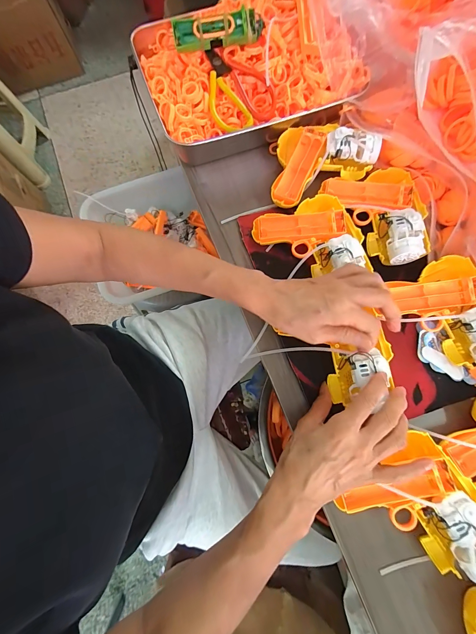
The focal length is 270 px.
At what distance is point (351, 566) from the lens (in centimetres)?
28.7

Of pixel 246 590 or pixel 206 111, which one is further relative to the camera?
pixel 206 111

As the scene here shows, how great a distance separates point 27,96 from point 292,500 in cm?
194.1

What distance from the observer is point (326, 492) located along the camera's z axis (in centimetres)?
25.1

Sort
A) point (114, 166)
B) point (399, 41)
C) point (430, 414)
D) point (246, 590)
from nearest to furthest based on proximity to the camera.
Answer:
point (246, 590) → point (430, 414) → point (399, 41) → point (114, 166)

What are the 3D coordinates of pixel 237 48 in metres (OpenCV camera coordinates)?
(-0.001, -0.371, 0.372)

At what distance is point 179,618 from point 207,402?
23.6cm

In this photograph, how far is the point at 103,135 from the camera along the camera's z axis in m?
1.28

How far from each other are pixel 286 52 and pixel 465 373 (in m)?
0.48

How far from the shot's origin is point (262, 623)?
448mm

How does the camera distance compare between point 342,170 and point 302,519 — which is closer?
point 302,519

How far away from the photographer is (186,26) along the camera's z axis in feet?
1.15

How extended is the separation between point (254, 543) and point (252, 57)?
585 mm

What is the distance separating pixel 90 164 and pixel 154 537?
143.5 centimetres

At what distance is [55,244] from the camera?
240 mm

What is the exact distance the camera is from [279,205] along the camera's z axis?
380mm

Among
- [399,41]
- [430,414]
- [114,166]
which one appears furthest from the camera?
[114,166]

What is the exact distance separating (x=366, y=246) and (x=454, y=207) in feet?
0.43

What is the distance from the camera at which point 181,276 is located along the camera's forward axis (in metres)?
0.29

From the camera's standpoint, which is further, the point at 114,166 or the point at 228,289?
the point at 114,166

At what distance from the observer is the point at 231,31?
1.173ft

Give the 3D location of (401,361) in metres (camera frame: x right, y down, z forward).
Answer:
(0.206, 0.057, 0.340)

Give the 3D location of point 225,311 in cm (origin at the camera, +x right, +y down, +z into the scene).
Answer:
(-2.2, -1.0, 47.0)
